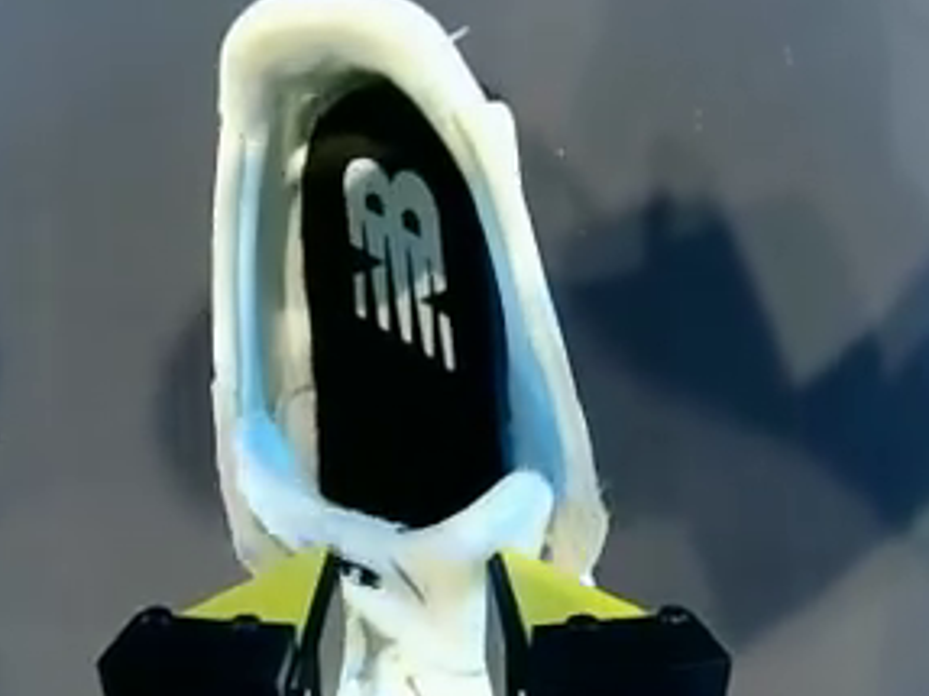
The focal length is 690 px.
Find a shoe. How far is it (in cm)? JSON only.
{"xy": [399, 412], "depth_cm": 19.7}
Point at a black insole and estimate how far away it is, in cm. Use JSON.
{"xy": [406, 322], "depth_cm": 19.3}
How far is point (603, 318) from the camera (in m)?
0.234
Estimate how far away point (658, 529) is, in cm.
23.4
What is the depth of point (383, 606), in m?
0.127
